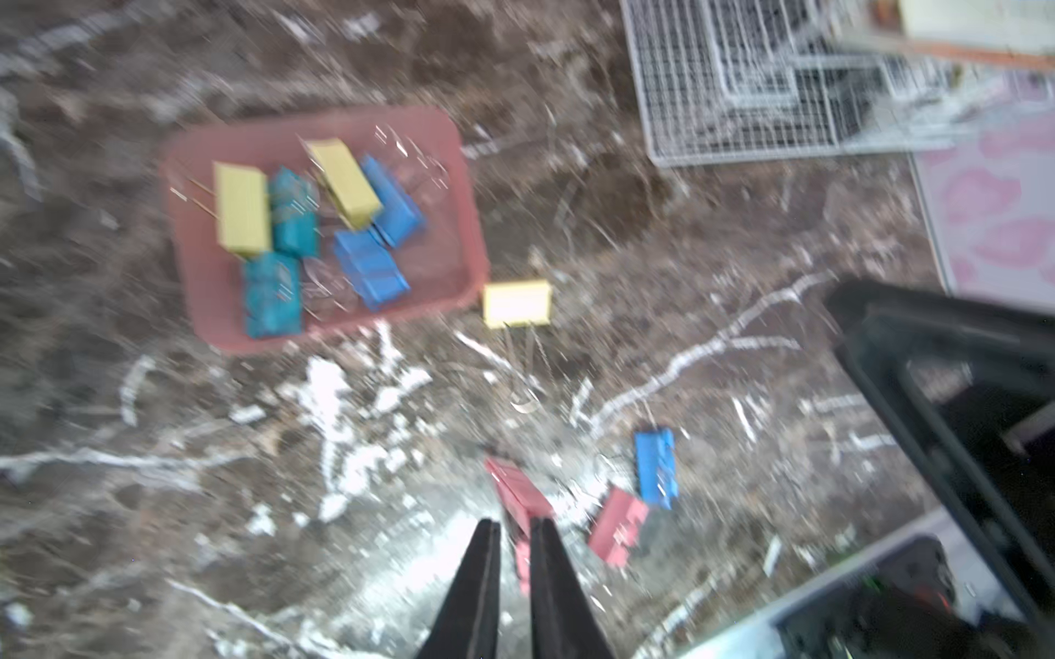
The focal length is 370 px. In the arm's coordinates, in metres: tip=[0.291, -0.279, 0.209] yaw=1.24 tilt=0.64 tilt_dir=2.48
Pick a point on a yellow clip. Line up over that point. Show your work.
Yellow clip: at (514, 300)
Where the gripper would land: (516, 537)
Error right in the image ≈ 0.042 m
Error up in the image ≈ 0.095 m
Image right, in the arm's axes = (cos(yaw), sin(yaw)) = (cos(1.24), sin(1.24)) = (0.325, 0.946)
Image up, in the arm's axes = (-sin(yaw), cos(yaw)) = (-0.946, 0.325)
Move = error right × image right + error up × image up = 0.042 × (0.325, 0.946) + 0.095 × (-0.946, 0.325) = (-0.076, 0.071) m
Goal = tip + move = (0.291, -0.279) + (-0.076, 0.071) = (0.215, -0.208) m
Length of the move = √((-0.076)² + 0.071²) = 0.104 m
Lined up before the move (within 0.02 m)? 0.104 ≥ 0.02, so no
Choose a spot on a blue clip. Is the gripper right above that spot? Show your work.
Blue clip: at (654, 442)
Where the gripper would land: (516, 537)
Error right in the image ≈ 0.160 m
Error up in the image ≈ -0.012 m, after correcting for the viewing angle (in raw pixels, the point is above the landing spot)
Image right, in the arm's axes = (cos(yaw), sin(yaw)) = (cos(1.24), sin(1.24)) = (0.325, 0.946)
Image up, in the arm's axes = (-sin(yaw), cos(yaw)) = (-0.946, 0.325)
Move = error right × image right + error up × image up = 0.160 × (0.325, 0.946) + (-0.012) × (-0.946, 0.325) = (0.063, 0.147) m
Goal = tip + move = (0.291, -0.279) + (0.063, 0.147) = (0.354, -0.132) m
Length of the move = √(0.063² + 0.147²) = 0.160 m
Lined up (within 0.02 m)? 0.160 ≥ 0.02, so no
